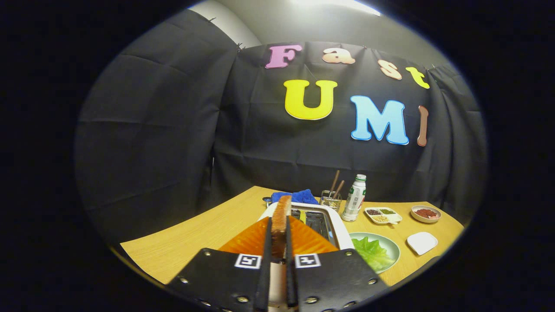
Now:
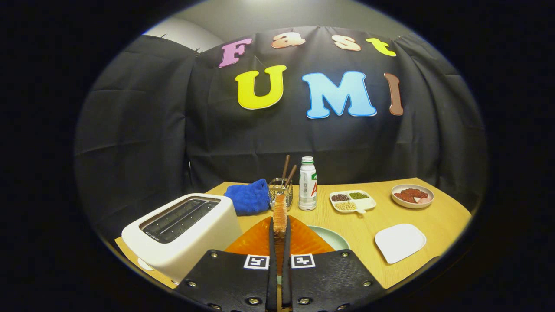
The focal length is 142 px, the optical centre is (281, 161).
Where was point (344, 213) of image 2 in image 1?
[379, 224]
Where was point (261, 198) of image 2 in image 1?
hidden
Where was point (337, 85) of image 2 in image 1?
[380, 111]
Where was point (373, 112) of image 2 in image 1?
[406, 142]
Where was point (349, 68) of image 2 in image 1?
[391, 96]
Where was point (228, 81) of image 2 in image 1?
[275, 84]
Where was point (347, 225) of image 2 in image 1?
[384, 232]
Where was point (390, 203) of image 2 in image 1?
[409, 218]
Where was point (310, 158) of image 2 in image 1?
[364, 176]
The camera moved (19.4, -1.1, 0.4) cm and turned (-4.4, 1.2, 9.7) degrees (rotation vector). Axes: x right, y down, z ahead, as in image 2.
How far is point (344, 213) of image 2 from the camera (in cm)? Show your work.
Match in image 1: (379, 224)
Lens distortion: too large to triangulate
Estimated depth ≈ 41.2 cm
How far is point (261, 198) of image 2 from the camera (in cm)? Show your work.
Match in image 1: hidden, so can't triangulate
Estimated depth ≈ 45.4 cm
